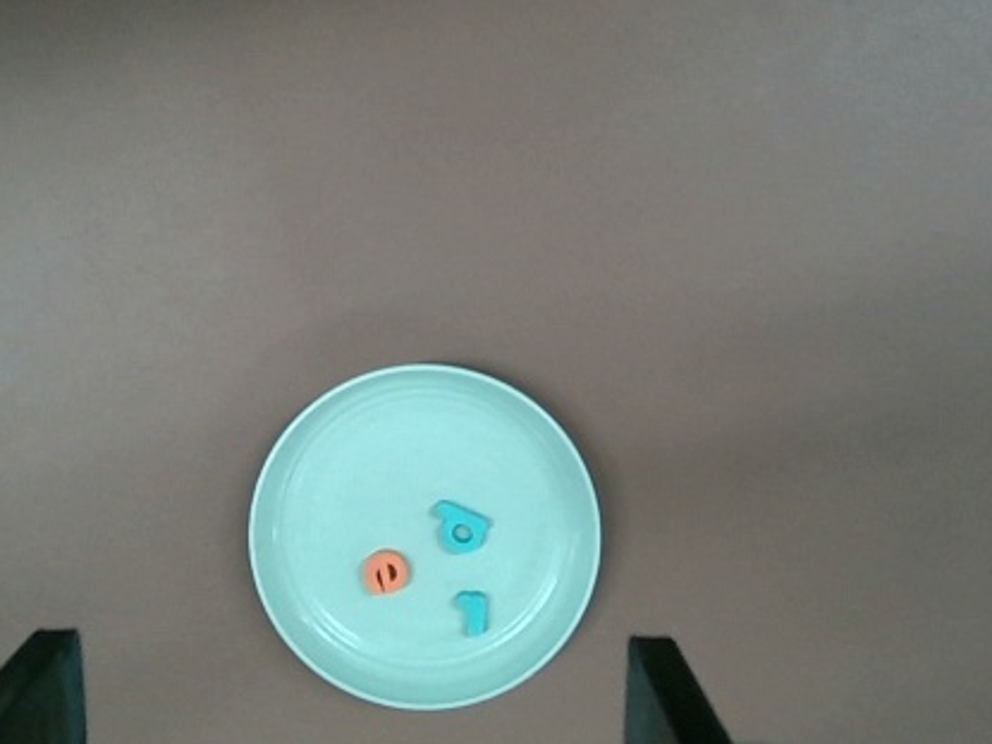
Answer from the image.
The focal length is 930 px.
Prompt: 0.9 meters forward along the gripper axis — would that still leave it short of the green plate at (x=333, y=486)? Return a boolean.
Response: false

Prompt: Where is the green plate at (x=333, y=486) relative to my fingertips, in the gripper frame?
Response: 0.039 meters left, 0.081 meters down, 0.371 meters forward

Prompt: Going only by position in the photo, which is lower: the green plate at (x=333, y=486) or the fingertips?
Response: the fingertips

